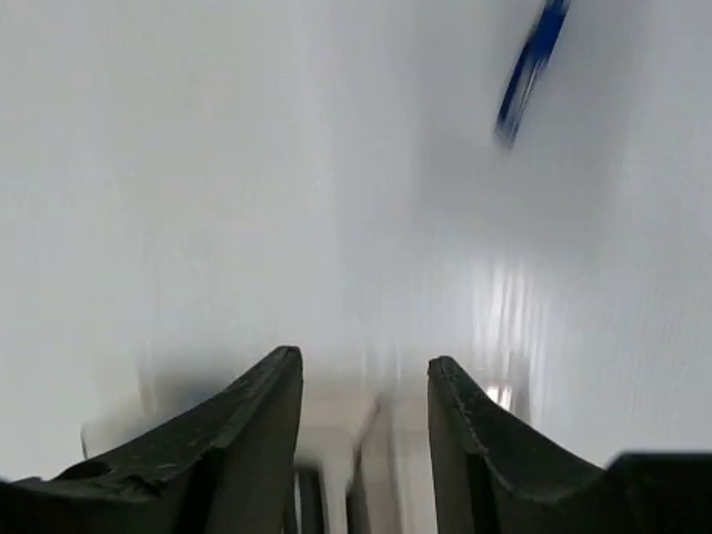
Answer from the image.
- lens-to-surface at (575, 465) distance: 78 millimetres
- the surface at (463, 530) observed depth: 79 millimetres
- nearest pick (the surface at (708, 177), the surface at (242, 188)): the surface at (708, 177)
- Euclidean distance the surface at (156, 51) to the surface at (645, 114): 248 millimetres
- viewer distance to the surface at (645, 114): 272 millimetres
- the surface at (156, 51) camera distance: 330 millimetres
- estimated 3D distance, the surface at (575, 465) to the surface at (448, 46): 249 millimetres
- the surface at (448, 46) distance from viewpoint: 289 millimetres
